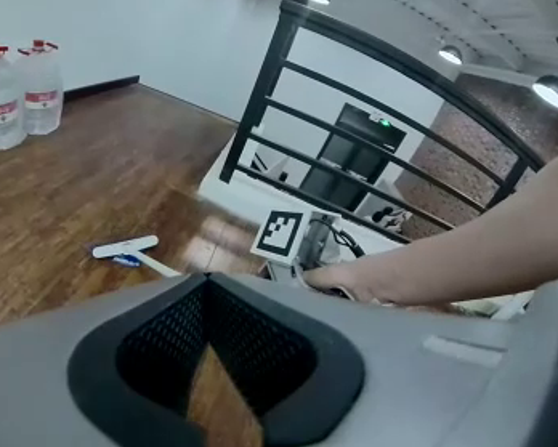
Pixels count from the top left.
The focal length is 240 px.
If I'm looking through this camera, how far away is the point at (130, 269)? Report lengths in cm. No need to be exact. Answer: approx. 75 centimeters
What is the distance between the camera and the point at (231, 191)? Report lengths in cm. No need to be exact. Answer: approx. 122 centimeters
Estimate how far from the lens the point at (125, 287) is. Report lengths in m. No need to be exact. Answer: approx. 0.70 meters
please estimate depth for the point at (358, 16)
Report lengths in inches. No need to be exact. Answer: approx. 172 inches
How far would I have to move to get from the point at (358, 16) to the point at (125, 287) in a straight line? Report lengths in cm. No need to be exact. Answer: approx. 650 centimeters
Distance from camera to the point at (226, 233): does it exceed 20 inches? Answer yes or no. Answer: yes
